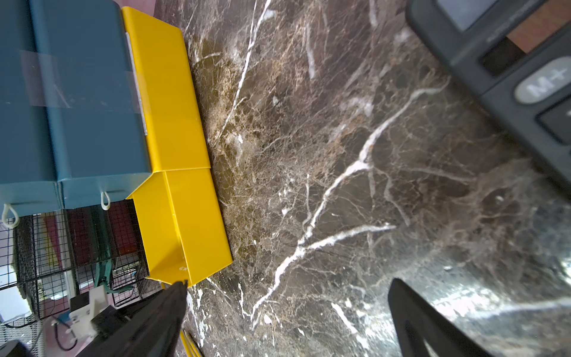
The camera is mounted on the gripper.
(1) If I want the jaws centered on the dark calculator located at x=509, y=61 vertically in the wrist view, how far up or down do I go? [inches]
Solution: Looks like 4 in up.
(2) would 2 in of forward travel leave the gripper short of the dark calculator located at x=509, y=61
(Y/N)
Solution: N
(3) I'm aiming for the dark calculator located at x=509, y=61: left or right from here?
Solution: Confirmed: right.
